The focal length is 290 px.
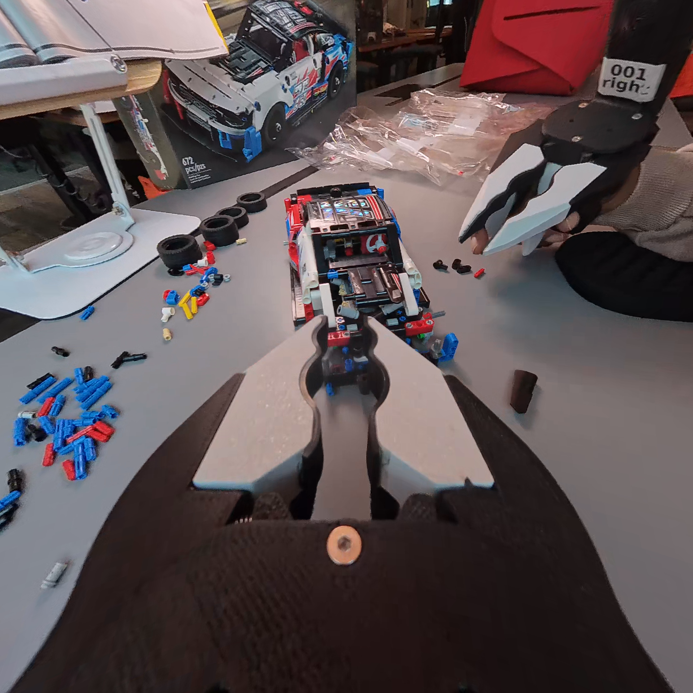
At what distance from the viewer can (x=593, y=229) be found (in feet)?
1.156

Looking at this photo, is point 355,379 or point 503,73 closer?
point 355,379

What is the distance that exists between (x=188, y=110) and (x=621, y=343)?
2.026 ft

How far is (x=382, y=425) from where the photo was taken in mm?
78

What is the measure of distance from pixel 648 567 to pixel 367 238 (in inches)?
10.63

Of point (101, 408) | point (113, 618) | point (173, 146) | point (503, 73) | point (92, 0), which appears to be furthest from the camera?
point (503, 73)

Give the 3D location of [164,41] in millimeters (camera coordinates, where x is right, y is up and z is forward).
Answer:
(-209, 351, 335)

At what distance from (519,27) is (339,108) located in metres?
0.497

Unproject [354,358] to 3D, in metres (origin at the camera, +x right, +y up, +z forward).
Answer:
(0.006, -0.009, 0.211)

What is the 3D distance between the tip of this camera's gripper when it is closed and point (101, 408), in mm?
193

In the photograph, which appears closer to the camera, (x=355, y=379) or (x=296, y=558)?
(x=296, y=558)

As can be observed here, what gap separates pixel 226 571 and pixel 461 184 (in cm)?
55.0

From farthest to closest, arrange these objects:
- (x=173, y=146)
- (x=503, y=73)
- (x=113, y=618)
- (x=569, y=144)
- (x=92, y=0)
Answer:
(x=503, y=73)
(x=173, y=146)
(x=92, y=0)
(x=569, y=144)
(x=113, y=618)

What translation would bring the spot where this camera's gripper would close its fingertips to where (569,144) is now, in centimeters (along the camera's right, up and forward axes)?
(17.6, 14.5, 7.8)

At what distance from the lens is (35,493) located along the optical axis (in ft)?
0.574

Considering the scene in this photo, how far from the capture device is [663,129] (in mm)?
541

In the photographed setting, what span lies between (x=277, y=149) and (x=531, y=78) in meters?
0.686

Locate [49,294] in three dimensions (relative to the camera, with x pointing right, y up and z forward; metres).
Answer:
(-0.312, 0.055, 0.306)

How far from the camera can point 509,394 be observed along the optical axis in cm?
20.9

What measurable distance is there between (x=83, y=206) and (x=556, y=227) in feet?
6.790

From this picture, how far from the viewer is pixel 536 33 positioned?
26.13 inches

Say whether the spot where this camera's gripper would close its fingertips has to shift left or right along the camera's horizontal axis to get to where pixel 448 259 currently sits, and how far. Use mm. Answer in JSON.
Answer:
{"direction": "right", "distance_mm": 115}

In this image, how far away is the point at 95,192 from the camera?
218.2cm

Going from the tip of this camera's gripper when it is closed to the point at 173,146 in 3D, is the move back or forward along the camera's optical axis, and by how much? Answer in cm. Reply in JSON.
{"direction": "forward", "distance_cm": 30.1}

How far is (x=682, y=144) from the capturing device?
0.476 m

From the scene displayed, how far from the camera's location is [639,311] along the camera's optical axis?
9.92 inches

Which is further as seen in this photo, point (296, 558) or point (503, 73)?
point (503, 73)
